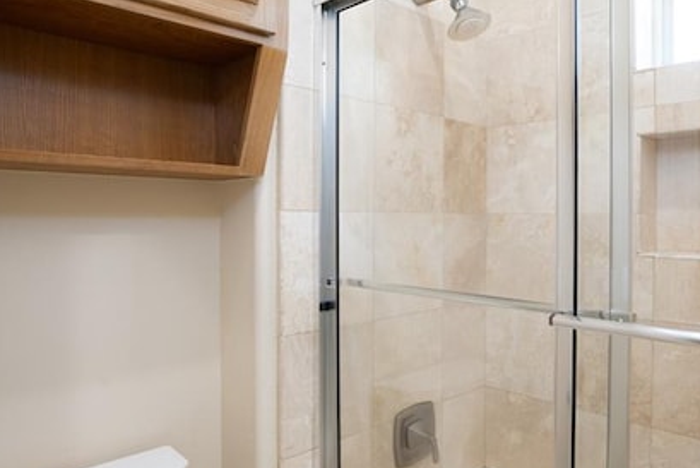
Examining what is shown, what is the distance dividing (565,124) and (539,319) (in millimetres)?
498

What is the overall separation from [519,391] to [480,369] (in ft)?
0.36

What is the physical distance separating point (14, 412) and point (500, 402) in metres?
1.05

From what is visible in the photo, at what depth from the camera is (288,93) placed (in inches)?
46.6

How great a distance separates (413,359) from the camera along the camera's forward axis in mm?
1317

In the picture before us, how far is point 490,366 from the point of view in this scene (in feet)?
4.36

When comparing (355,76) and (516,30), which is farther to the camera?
(355,76)

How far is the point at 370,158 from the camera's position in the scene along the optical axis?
50.4 inches

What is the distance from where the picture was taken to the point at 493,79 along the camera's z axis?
1191 mm

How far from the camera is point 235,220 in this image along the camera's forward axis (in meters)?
1.21

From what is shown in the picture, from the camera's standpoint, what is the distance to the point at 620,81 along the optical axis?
0.84m

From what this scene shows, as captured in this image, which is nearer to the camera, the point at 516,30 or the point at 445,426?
the point at 516,30

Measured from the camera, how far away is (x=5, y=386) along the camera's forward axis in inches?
40.1

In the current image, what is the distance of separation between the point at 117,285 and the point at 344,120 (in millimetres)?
607

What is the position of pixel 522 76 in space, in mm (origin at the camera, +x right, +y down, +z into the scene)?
(371, -337, 1095)

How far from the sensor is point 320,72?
1.25 metres

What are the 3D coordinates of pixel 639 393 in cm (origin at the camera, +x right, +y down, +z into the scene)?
(62, 34, 108)

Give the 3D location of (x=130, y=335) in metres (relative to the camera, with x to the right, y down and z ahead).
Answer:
(-0.45, 0.21, 1.15)

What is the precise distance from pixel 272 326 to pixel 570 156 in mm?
713

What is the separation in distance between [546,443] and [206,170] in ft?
2.92
